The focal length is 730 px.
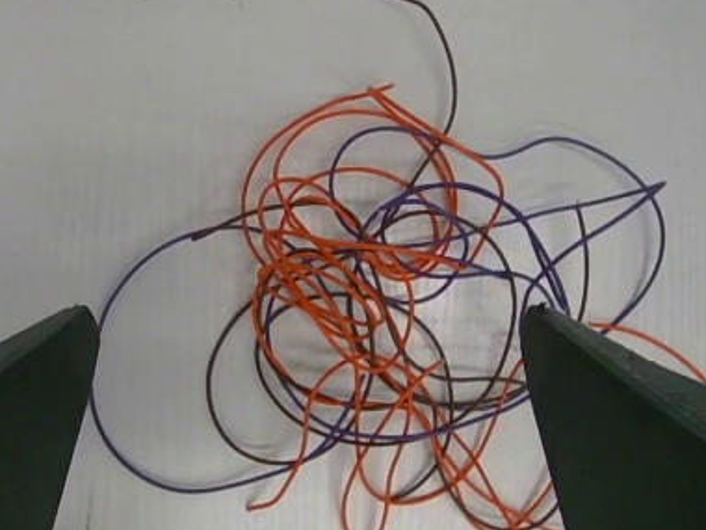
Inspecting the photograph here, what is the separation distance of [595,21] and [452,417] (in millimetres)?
186

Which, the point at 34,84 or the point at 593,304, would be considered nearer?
the point at 34,84

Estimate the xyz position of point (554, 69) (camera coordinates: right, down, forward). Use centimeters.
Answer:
(8.7, -8.5, 32.3)

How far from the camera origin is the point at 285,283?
29.9 centimetres

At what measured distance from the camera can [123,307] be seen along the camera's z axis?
0.290 metres

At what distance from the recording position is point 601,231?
32.7cm

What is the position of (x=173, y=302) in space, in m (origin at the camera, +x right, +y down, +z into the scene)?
(-0.076, 0.016, 0.294)

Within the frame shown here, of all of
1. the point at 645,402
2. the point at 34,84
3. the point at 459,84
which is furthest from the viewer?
the point at 459,84

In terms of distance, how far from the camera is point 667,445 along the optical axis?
0.092m

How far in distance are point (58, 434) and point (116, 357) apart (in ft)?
0.560

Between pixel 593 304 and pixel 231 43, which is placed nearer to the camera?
pixel 231 43

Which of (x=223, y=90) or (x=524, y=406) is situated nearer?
(x=223, y=90)

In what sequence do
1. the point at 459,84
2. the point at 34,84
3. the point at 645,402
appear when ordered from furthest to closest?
1. the point at 459,84
2. the point at 34,84
3. the point at 645,402

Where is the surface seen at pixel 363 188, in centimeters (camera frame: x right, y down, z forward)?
(0.2, -3.1, 30.8)

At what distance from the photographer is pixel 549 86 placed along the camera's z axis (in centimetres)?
32.3

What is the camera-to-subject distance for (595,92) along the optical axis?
32.7 centimetres

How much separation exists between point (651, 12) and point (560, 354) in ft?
0.841

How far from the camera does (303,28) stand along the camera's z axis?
0.992 ft

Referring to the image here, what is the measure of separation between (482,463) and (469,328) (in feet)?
0.193

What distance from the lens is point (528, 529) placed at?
32.2 cm

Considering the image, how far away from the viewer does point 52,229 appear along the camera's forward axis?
28.5 centimetres

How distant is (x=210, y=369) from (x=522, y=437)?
139 millimetres

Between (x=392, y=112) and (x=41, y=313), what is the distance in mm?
167
